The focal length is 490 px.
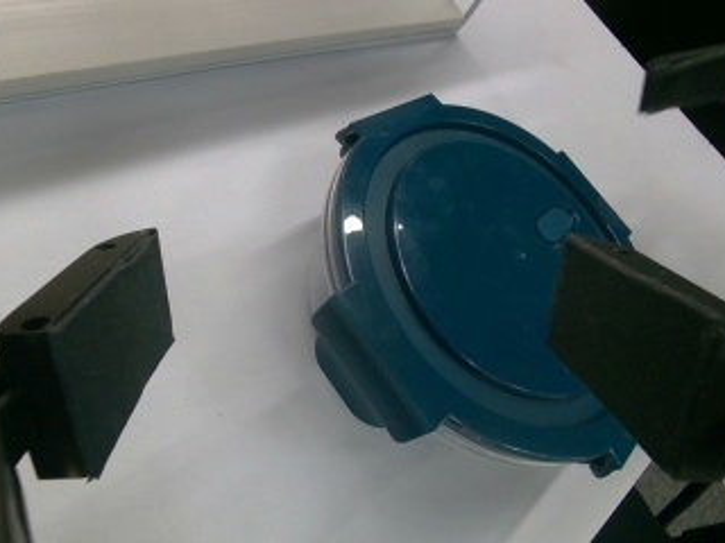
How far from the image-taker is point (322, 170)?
0.259 metres

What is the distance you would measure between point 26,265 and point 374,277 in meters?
0.131

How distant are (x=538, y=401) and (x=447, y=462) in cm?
7.0

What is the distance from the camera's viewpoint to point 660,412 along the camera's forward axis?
0.079 meters

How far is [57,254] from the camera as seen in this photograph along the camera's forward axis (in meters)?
0.181

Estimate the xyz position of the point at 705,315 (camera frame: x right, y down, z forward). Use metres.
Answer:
(0.049, 0.006, 0.074)

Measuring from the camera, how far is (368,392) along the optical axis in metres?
0.151

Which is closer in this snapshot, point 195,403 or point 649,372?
point 649,372

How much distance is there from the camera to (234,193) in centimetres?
22.9

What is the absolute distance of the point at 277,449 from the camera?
0.187 meters

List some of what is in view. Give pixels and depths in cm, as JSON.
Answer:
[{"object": "lid", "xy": [481, 272], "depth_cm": 17.8}]

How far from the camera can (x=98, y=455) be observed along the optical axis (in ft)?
0.243

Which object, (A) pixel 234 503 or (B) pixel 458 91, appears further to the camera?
(B) pixel 458 91

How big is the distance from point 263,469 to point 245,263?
86 millimetres

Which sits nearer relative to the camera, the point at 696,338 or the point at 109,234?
the point at 696,338

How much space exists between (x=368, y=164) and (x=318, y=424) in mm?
105

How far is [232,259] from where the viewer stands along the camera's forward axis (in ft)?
0.702

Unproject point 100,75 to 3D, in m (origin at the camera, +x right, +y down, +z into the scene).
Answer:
(-0.117, -0.088, 0.211)
